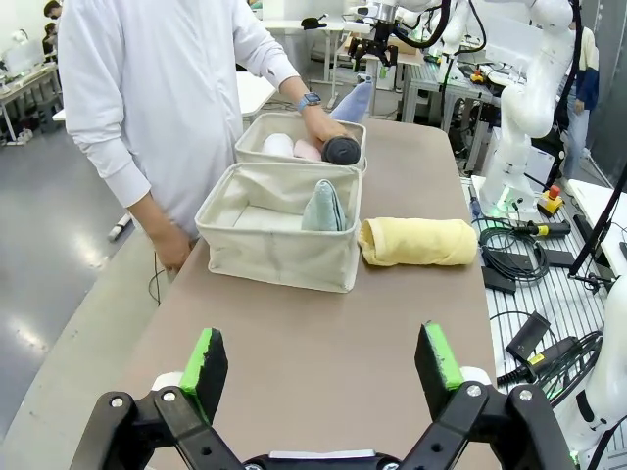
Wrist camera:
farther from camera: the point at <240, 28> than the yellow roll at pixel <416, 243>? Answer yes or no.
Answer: yes
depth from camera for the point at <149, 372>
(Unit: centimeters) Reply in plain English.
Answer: The point at <149, 372> has a depth from the camera of 49.9cm.
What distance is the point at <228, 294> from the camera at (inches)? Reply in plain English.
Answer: The z-distance from the camera to the point at <228, 294> is 24.6in.
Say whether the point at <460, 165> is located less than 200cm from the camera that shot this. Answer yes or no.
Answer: no
